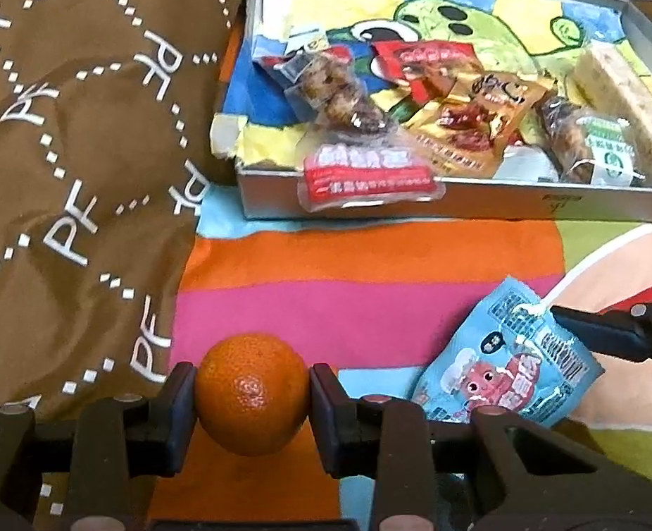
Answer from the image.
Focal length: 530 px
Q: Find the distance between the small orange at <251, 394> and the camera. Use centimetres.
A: ~13.1 cm.
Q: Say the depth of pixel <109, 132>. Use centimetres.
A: ~22.5 cm.
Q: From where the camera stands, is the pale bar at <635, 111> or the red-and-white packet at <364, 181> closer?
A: The red-and-white packet.
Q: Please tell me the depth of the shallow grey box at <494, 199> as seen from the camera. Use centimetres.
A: ~25.3 cm.
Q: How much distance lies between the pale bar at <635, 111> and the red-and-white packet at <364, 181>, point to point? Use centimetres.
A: ~20.0 cm.
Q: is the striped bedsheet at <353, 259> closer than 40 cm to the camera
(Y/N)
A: Y.
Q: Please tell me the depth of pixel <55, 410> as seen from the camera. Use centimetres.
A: ~16.4 cm.
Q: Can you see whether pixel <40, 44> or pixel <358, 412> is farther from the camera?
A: Pixel <40, 44>.
